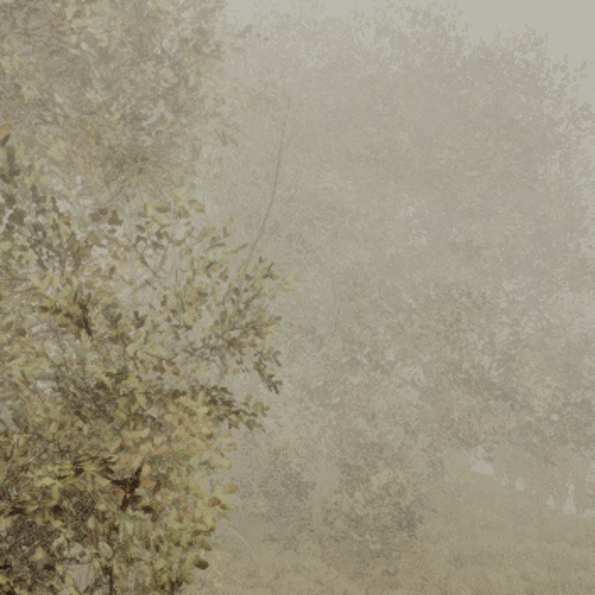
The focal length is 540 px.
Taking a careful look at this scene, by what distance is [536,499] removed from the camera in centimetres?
1966

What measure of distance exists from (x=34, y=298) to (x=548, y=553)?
49.5 feet

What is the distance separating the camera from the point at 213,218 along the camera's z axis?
1113 cm

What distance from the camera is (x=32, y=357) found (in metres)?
4.54

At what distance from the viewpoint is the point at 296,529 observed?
14.7 metres

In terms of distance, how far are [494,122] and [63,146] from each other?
1332 cm

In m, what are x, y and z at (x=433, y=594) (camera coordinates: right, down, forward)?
(2.68, 6.07, 12.66)

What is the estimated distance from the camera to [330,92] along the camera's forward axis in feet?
53.3

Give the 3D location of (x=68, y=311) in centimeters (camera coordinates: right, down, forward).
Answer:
(-183, 10, 411)

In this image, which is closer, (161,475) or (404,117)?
(161,475)

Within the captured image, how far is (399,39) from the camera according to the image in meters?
16.7

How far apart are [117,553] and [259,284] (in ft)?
9.60

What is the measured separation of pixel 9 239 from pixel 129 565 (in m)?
3.33

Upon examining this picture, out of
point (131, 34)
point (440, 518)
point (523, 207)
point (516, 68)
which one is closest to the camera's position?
point (131, 34)

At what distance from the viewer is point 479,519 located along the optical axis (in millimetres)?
16963

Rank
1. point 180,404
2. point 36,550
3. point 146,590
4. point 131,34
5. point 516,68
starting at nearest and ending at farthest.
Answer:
1. point 36,550
2. point 180,404
3. point 146,590
4. point 131,34
5. point 516,68

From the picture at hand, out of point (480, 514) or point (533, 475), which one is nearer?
point (480, 514)

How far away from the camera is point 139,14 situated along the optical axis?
663 centimetres

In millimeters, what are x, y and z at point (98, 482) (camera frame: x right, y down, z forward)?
(-1587, 1436, 4256)

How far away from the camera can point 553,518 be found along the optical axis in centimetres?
1821

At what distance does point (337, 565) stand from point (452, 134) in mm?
11900

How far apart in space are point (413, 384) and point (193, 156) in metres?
11.7
